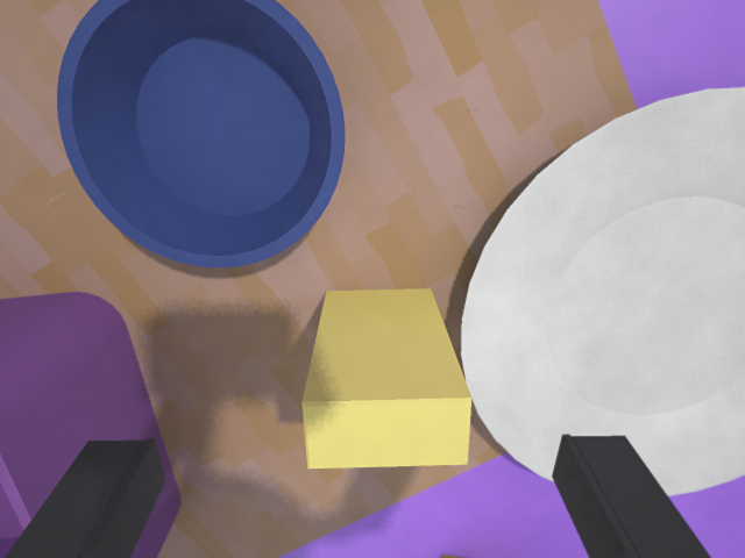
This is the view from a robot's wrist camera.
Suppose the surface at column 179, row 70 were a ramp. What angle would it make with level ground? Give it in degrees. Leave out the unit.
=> 0
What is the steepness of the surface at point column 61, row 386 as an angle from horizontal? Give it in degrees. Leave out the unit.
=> 90
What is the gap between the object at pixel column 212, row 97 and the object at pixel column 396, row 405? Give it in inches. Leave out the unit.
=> 1.1
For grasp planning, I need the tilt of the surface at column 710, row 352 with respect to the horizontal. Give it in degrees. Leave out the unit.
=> 0
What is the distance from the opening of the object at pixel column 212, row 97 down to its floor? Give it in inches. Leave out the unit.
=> 0.9
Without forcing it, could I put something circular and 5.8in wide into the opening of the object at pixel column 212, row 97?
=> no
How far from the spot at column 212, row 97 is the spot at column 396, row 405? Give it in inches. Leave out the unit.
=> 4.9
